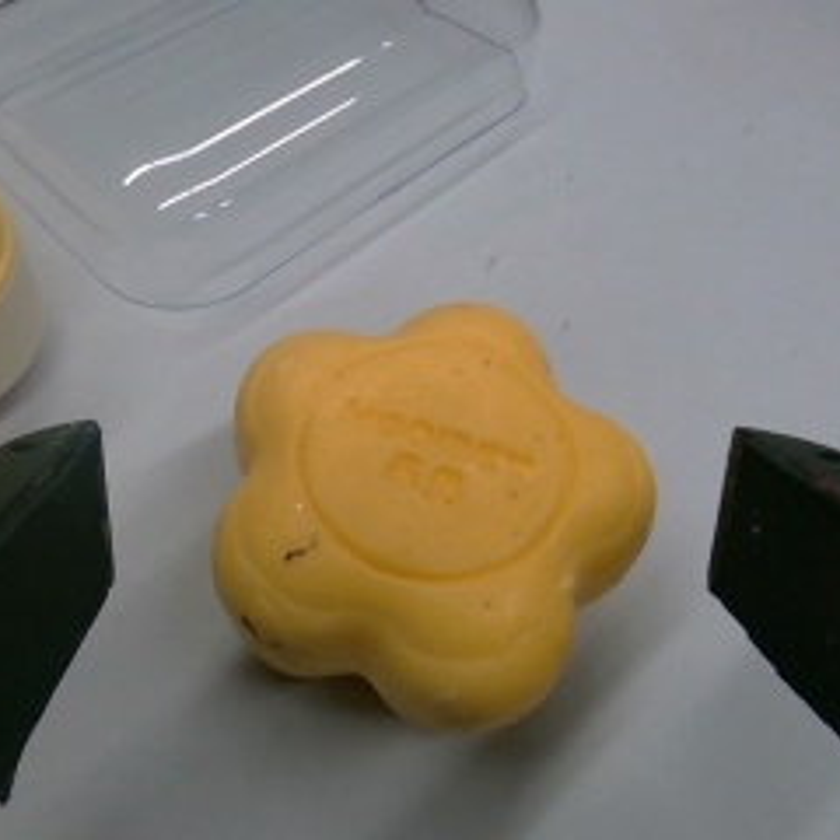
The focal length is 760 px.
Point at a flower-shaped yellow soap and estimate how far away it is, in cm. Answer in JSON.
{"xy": [442, 505], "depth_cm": 10.0}
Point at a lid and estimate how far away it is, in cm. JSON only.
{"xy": [204, 127], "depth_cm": 19.2}
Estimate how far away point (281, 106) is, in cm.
19.7
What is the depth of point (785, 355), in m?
0.157
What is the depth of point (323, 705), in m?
0.119
